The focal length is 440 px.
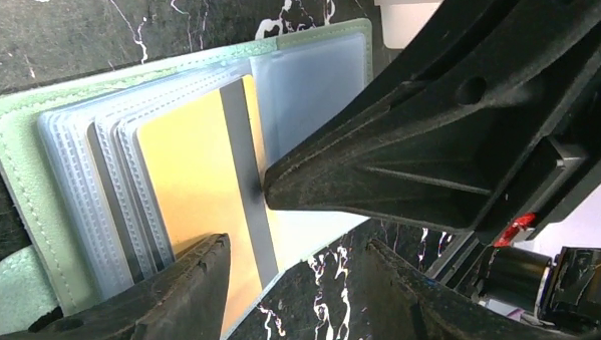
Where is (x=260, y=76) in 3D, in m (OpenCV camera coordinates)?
(-0.015, -0.034, 0.160)

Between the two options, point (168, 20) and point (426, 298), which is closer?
point (426, 298)

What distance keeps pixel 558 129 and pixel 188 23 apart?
122mm

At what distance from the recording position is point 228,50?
157 millimetres

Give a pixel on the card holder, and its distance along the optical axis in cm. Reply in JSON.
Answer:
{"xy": [12, 139], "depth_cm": 11.1}

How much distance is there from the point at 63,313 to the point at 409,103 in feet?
0.409

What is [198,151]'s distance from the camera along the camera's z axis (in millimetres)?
139

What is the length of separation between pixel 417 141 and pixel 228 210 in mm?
70

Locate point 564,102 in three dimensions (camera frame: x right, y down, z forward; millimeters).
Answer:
(74, -19, 121)

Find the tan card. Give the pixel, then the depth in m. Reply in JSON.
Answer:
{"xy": [195, 179], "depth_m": 0.139}

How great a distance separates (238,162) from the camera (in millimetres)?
155

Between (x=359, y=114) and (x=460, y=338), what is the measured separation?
0.095 metres

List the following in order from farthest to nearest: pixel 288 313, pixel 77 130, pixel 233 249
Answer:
pixel 288 313, pixel 233 249, pixel 77 130

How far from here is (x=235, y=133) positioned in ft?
0.498

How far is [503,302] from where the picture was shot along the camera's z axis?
44.5 cm

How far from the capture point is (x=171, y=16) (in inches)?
5.56

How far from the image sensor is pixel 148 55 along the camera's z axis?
0.137 metres

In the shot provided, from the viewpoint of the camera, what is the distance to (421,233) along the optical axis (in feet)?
1.088

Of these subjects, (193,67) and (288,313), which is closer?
(193,67)
